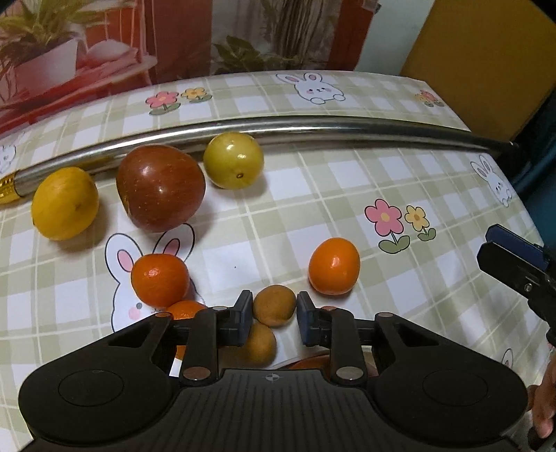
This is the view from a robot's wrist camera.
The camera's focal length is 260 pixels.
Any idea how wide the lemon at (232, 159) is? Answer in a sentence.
The real width of the lemon at (232, 159) is roughly 0.046 m.

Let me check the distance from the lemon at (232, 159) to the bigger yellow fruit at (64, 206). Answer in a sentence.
The bigger yellow fruit at (64, 206) lies at a distance from the lemon at (232, 159) of about 0.129 m.

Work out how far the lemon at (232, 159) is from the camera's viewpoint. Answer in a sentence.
From the viewpoint of this photo, the lemon at (232, 159) is 0.182 m away.

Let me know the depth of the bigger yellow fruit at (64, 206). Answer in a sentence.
In this image, the depth of the bigger yellow fruit at (64, 206) is roughly 0.136 m.

